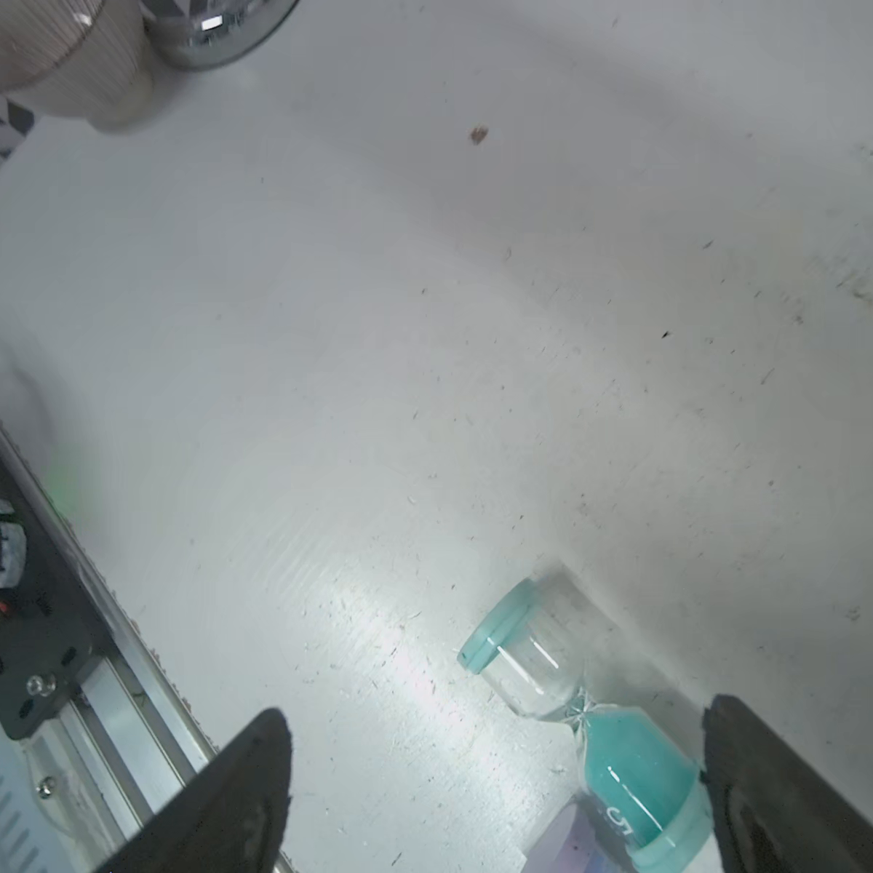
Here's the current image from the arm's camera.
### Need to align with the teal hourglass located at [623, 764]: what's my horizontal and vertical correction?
Right: 6.0cm, down: 9.1cm.

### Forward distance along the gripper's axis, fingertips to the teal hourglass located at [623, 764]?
5.1cm.

